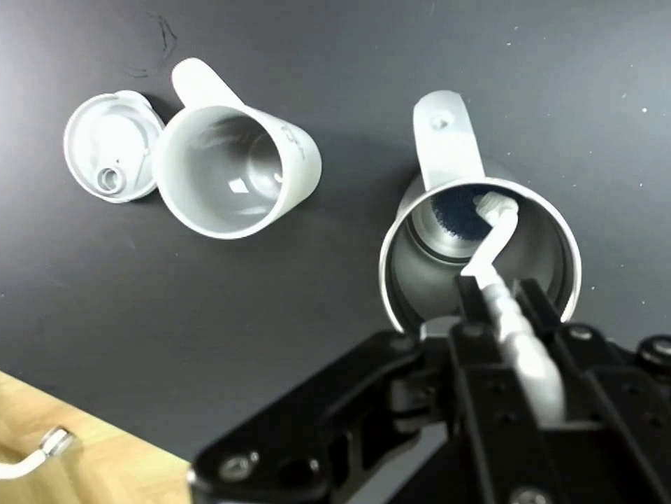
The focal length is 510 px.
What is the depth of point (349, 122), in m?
0.43
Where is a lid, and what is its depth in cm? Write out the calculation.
Location: (115, 127)
Edges: (104, 200), (120, 91)
Size in pixels = √((120 - 104)² + (200 - 91)²) = 110 px
Physical size ≈ 9.3 cm
Depth = focal length × physical size / size in pixels = 510 × 9.3 / 110 = 43.1 cm
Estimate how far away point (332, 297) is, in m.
0.47
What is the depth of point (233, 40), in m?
0.42
